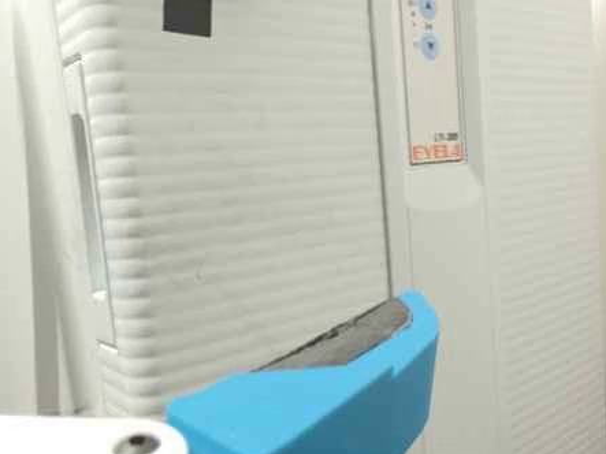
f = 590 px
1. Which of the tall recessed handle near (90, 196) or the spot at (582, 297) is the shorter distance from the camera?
the tall recessed handle near (90, 196)
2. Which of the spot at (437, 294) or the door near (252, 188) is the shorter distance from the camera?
the door near (252, 188)
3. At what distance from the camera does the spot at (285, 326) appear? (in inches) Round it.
about 10 in
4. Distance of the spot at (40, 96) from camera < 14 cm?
no
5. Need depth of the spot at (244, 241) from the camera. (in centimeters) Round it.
about 24 cm
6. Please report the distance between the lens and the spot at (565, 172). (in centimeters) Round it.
about 37 cm
